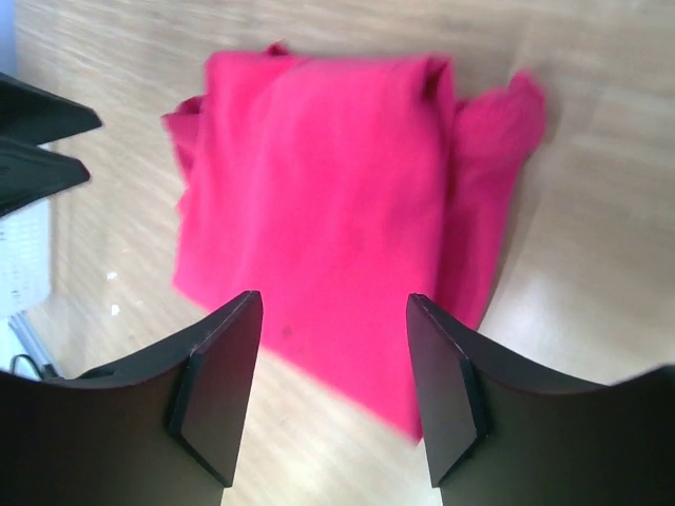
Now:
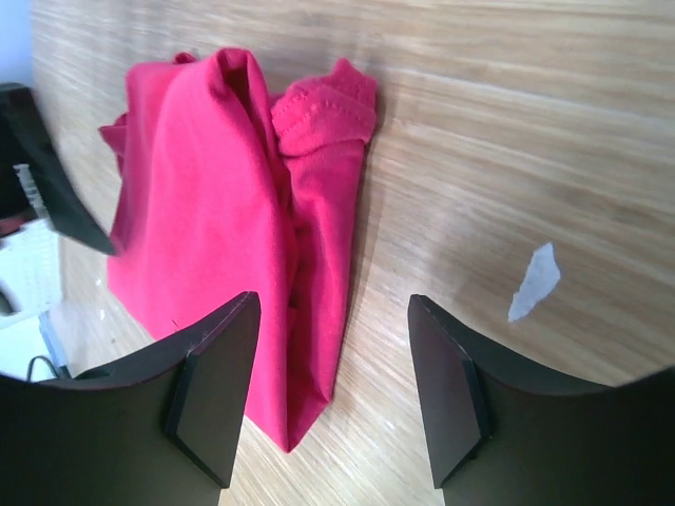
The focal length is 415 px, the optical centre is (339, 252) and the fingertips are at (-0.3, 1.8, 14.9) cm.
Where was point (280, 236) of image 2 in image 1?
[439, 238]
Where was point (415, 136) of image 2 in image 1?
[583, 146]
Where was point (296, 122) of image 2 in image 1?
[487, 131]
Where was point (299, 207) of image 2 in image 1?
[456, 209]
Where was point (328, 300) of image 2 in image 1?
[469, 301]
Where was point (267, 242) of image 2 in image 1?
[428, 243]
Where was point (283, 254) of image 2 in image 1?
[438, 255]
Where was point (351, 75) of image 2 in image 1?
[534, 86]
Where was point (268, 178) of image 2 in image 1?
[441, 182]
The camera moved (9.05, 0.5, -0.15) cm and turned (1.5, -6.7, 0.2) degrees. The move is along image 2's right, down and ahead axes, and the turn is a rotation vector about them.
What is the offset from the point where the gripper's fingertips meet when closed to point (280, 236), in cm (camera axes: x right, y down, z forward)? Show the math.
In image 1: (439, 238)
Lens distortion: small
Without the rotation = (439, 238) rotated by (-1.5, 6.7, -0.2) degrees = (492, 248)
Parallax in x = 492 - 280 = 212 px
Pixels from centre = 492 - 339 = 153 px
Depth = (focal length * move right - pixels from centre * move ahead) / parallax = (415 * 9.05 - 153 * (-0.15)) / 212 = (3755.75 - (-22.95)) / 212 = 3778.7 / 212 = 17.8 cm
Right of the camera = (x - centre x) * depth / focal length = (280 - 339) * 17.8 / 415 = -2.5 cm
Down from the camera = (y - centre y) * depth / focal length = (236 - 252) * 17.8 / 415 = -0.7 cm
From the fingertips = (right, down, depth) - fingertips = (-2.5, -0.7, 17.8) - (-0.3, 1.8, 14.9) = (-2.2, -2.5, 2.9) cm
Between the fingers? no
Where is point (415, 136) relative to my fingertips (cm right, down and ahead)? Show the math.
In image 1: (583, 146)
Lens distortion: small
Without the rotation = (583, 146) rotated by (-1.5, 6.7, -0.2) degrees = (651, 148)
Parallax in x = 651 - 415 = 236 px
Pixels from centre = 651 - 339 = 312 px
Depth = (focal length * move right - pixels from centre * move ahead) / parallax = (415 * 9.05 - 312 * (-0.15)) / 236 = (3755.75 - (-46.8)) / 236 = 3802.55 / 236 = 16.1 cm
Right of the camera = (x - centre x) * depth / focal length = (415 - 339) * 16.1 / 415 = 2.9 cm
Down from the camera = (y - centre y) * depth / focal length = (136 - 252) * 16.1 / 415 = -4.5 cm
From the fingertips = (right, down, depth) - fingertips = (2.9, -4.5, 16.1) - (-0.3, 1.8, 14.9) = (3.2, -6.3, 1.2) cm
Between the fingers? no
